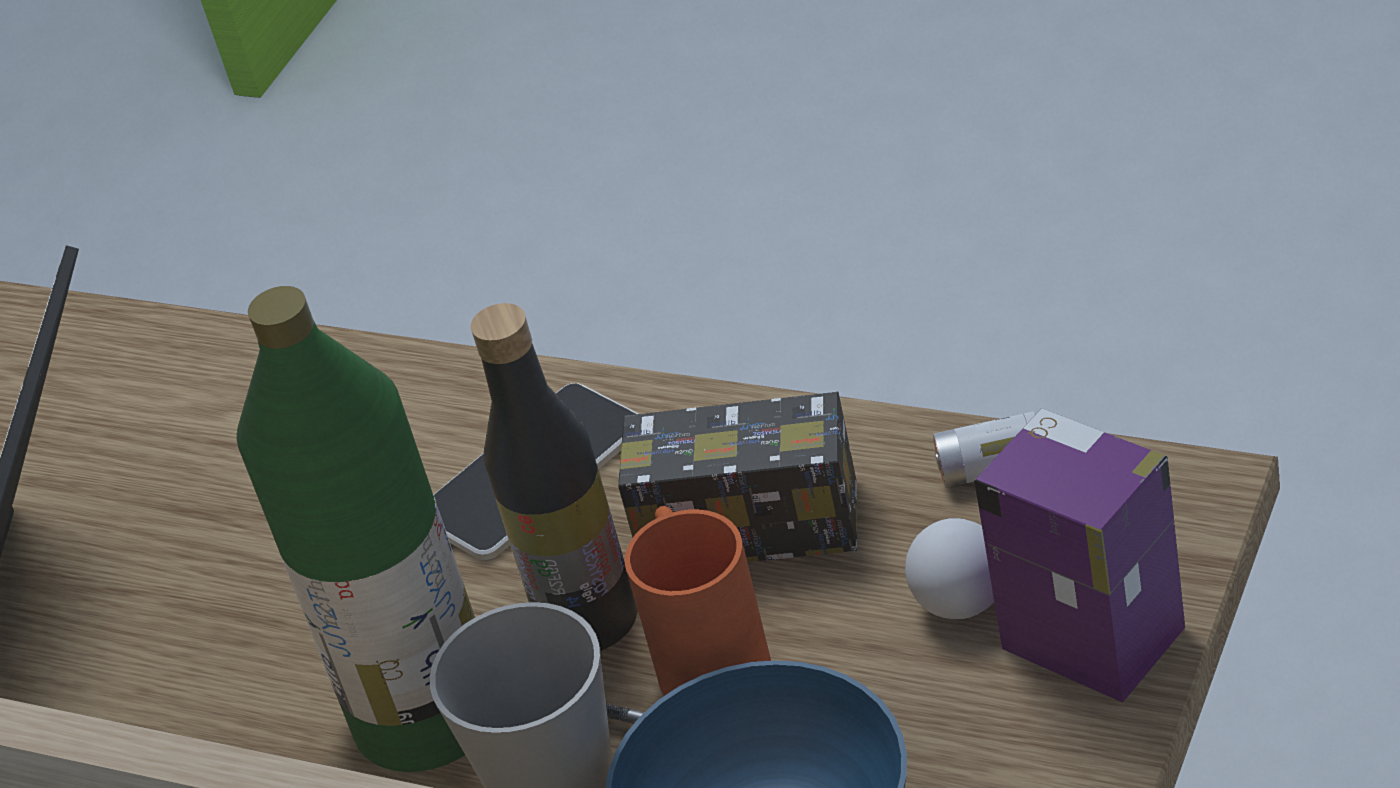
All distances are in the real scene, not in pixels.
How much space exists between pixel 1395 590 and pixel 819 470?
102.7 cm

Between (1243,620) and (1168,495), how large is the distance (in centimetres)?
102.7

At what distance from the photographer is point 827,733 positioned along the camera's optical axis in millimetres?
1561

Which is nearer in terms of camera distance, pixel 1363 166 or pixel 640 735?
pixel 640 735

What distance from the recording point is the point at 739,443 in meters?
1.671

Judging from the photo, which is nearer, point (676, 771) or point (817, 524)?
point (676, 771)

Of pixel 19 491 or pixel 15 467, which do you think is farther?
pixel 19 491

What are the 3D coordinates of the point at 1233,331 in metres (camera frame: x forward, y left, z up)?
(2.799, -0.517, 0.061)

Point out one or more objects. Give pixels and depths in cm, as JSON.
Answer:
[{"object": "battery", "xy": [974, 447], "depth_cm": 169.6}, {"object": "mug", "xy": [700, 614], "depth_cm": 156.5}]

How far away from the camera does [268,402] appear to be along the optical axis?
1.471m

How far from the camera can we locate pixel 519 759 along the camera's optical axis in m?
1.506

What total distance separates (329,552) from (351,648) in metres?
0.075

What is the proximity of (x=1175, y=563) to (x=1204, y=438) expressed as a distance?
115.4 centimetres

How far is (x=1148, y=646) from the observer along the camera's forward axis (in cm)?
157.1

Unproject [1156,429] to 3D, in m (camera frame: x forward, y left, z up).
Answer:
(2.718, -0.430, -0.033)

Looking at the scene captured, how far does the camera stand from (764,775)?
1570mm

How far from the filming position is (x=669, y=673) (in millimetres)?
1606

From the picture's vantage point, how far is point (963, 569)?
5.247 ft
